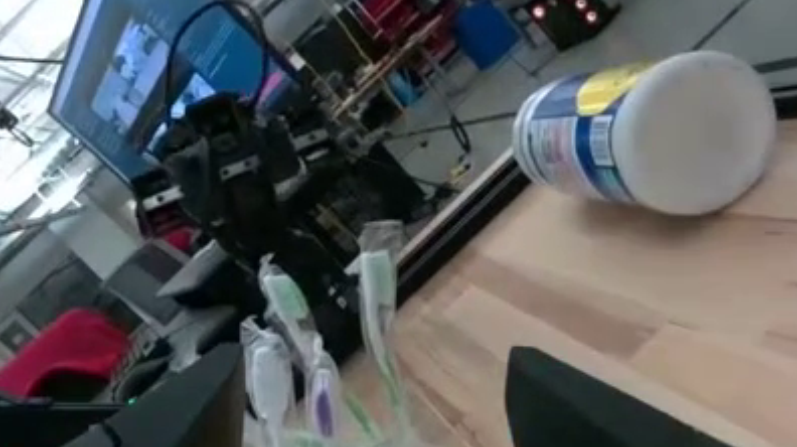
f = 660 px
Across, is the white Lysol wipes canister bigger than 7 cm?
yes

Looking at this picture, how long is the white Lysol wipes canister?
around 20.9 cm

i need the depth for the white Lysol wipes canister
around 42.9 cm

